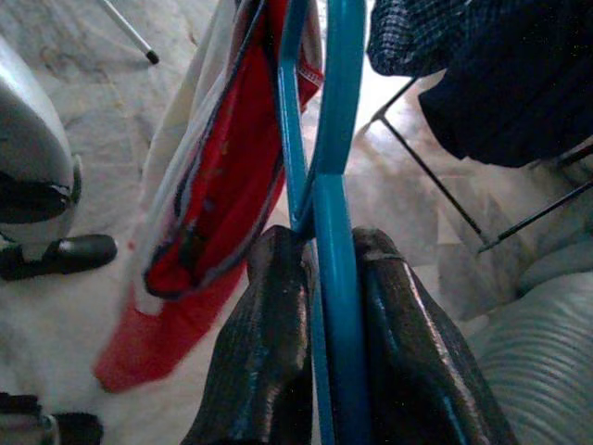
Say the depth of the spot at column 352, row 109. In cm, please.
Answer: Its depth is about 7.2 cm.
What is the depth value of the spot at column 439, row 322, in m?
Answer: Around 0.063 m.
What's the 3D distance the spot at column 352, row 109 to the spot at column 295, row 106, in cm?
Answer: They're about 7.0 cm apart.
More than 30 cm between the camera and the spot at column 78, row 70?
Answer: yep
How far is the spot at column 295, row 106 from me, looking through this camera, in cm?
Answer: Around 13.8 cm.
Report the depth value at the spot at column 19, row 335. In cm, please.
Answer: Estimated at 56.8 cm.
